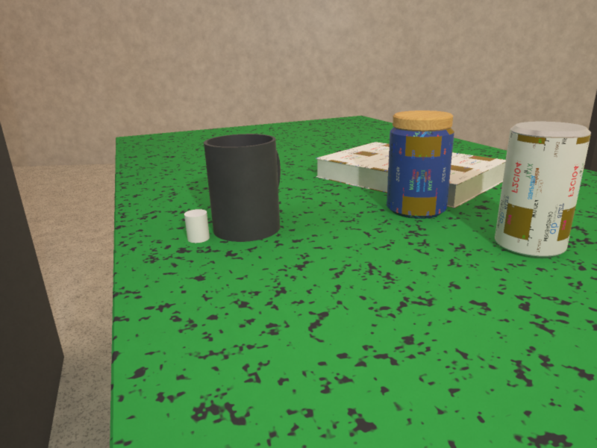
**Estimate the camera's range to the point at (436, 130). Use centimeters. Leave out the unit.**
49.7

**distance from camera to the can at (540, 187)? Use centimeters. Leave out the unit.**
40.2

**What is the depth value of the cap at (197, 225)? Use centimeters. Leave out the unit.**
48.2

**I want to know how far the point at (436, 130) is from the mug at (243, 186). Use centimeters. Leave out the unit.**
22.5

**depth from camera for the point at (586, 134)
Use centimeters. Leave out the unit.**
38.7

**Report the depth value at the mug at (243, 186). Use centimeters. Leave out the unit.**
46.5

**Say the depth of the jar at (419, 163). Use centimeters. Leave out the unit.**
50.7

